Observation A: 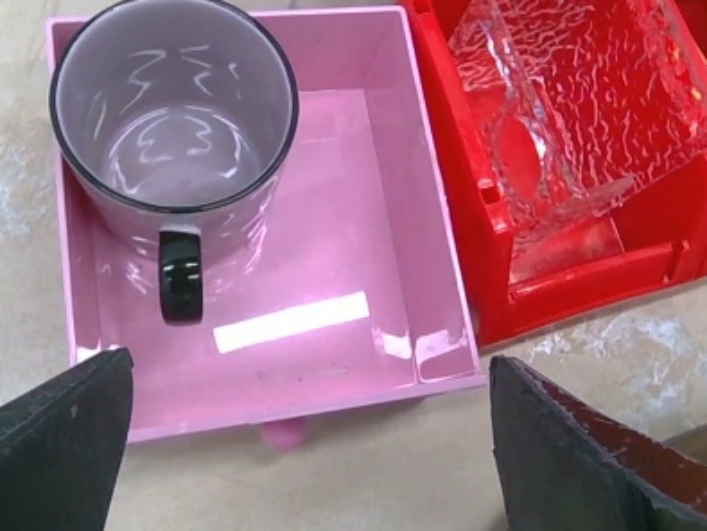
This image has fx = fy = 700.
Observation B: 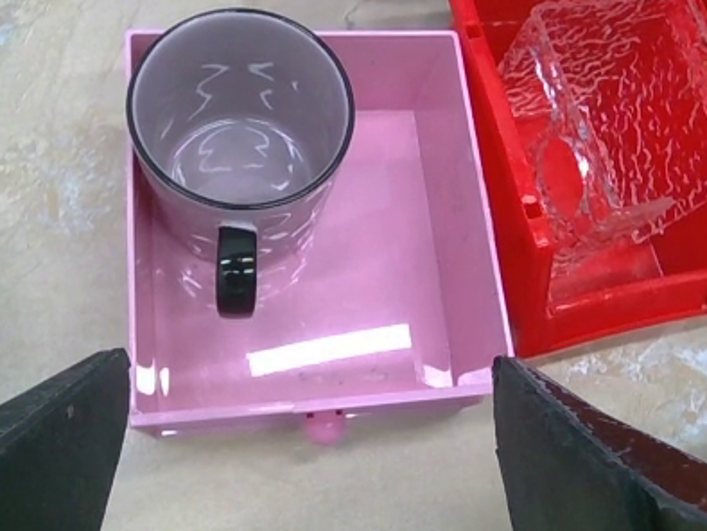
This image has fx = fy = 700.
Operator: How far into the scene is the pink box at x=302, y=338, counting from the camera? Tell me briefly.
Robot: 33.8 centimetres.
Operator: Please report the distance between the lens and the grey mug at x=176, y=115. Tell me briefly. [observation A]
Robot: 32.5 centimetres from the camera.
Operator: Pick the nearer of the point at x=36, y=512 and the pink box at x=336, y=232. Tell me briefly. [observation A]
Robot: Going with the point at x=36, y=512.
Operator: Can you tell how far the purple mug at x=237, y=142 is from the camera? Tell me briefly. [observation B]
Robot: Maybe 34.6 centimetres.
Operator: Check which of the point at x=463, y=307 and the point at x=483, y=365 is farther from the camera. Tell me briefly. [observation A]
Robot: The point at x=483, y=365 is the more distant one.
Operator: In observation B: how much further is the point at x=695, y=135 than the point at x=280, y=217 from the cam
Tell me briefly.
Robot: Roughly 5.4 centimetres.
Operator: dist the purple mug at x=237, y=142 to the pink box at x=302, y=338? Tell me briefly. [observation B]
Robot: Approximately 10.2 centimetres.
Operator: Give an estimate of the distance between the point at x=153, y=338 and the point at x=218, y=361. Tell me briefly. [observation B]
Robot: 3.2 centimetres
